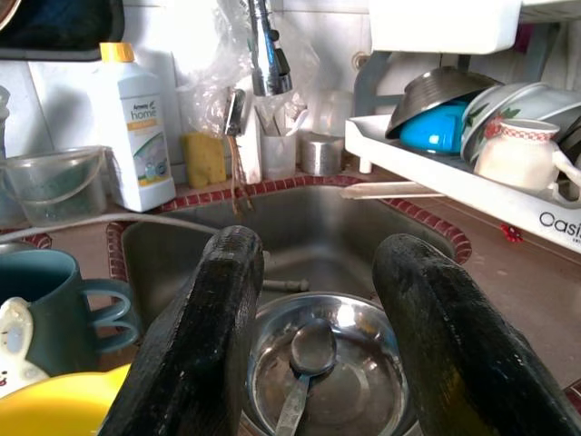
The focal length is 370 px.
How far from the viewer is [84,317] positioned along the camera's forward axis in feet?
0.792

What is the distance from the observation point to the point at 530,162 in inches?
16.76

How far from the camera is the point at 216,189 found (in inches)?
24.90

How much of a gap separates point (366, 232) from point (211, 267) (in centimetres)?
59.2

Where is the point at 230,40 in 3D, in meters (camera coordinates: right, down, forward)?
(-0.087, -0.244, 0.499)

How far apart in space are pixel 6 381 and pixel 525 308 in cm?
41.2

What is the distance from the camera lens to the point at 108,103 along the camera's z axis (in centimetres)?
47.8

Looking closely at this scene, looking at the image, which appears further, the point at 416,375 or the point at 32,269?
the point at 32,269

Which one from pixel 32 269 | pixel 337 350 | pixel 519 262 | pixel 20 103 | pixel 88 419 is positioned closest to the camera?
pixel 88 419

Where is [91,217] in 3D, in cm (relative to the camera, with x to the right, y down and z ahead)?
(-28.1, 0.0, 50.3)

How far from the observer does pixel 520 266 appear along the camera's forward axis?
16.30 inches

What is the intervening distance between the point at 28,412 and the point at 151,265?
1.240 feet

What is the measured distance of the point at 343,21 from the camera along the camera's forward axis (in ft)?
2.281

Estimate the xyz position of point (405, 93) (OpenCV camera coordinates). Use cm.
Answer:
(20.5, -22.7, 66.4)

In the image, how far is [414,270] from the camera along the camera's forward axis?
0.264 feet

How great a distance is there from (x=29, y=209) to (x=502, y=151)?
60.0 centimetres

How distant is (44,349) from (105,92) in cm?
37.1

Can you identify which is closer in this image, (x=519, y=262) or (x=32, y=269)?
(x=32, y=269)

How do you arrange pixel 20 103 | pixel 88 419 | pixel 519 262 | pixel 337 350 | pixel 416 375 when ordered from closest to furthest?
1. pixel 416 375
2. pixel 88 419
3. pixel 337 350
4. pixel 519 262
5. pixel 20 103

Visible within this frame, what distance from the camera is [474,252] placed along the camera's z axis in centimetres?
44.4

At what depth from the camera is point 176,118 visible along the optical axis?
61.6cm

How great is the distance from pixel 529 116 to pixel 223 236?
21.14 inches

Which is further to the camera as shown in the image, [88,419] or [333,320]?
[333,320]
